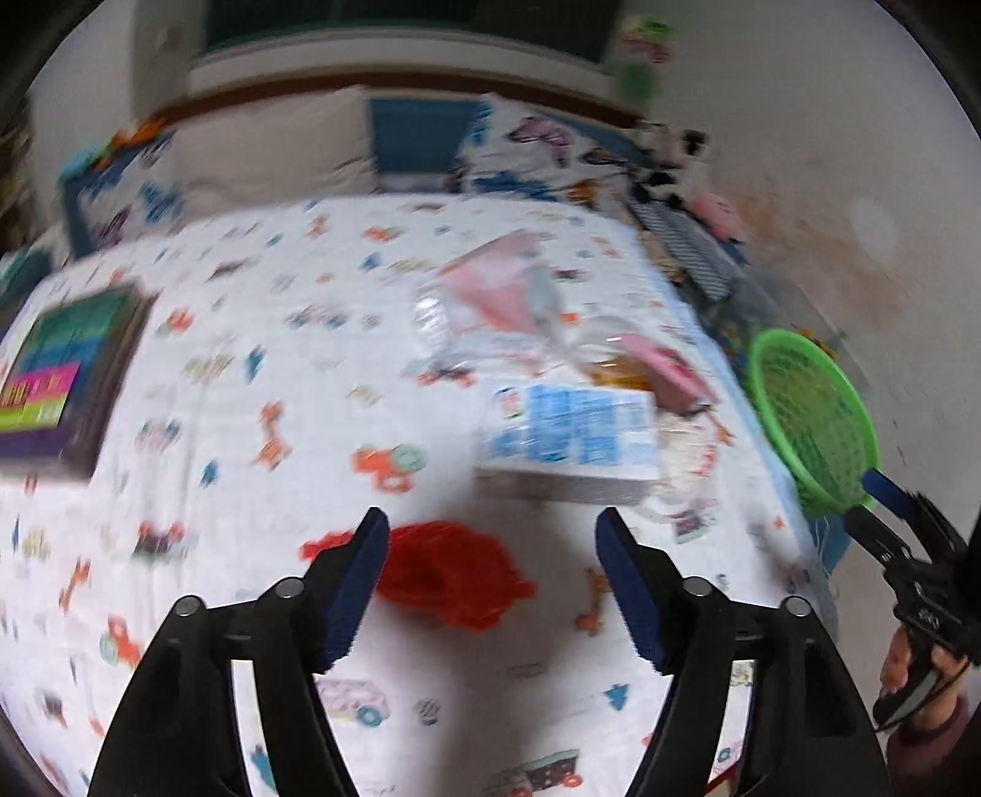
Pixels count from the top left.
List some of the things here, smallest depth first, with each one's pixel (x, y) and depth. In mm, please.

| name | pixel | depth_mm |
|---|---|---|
| red cloth | [452, 572] | 155 |
| blue and white box | [538, 440] | 208 |
| clear plastic bag | [685, 485] | 226 |
| pink packet | [677, 387] | 227 |
| clear plastic bag | [500, 300] | 280 |
| round transparent container | [598, 351] | 323 |
| beige pillow | [299, 147] | 709 |

